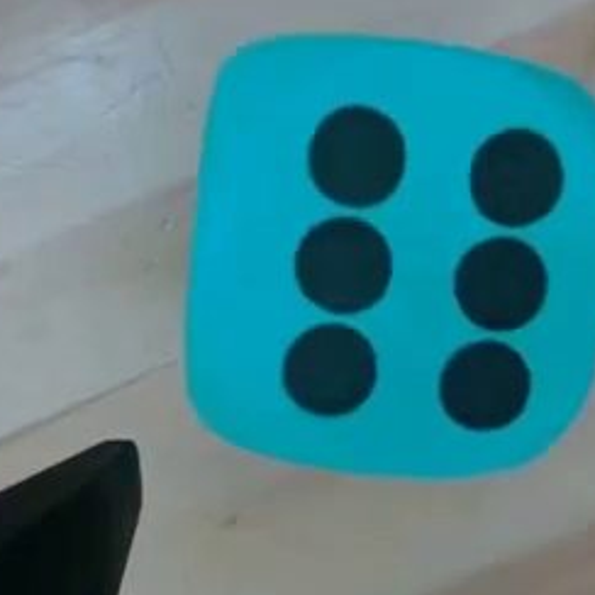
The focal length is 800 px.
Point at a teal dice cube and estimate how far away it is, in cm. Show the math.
Position in the image: (403, 254)
Endpoints: (387, 477), (428, 42)
Size in the image = √((428 − 387)² + (477 − 42)²) = 437 px
Real size ≈ 7.9 cm
Depth = focal length × real size / size in the image = 800 × 7.9 / 437 = 14.5 cm
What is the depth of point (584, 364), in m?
0.149
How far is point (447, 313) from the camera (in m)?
0.143
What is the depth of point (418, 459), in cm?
14.9
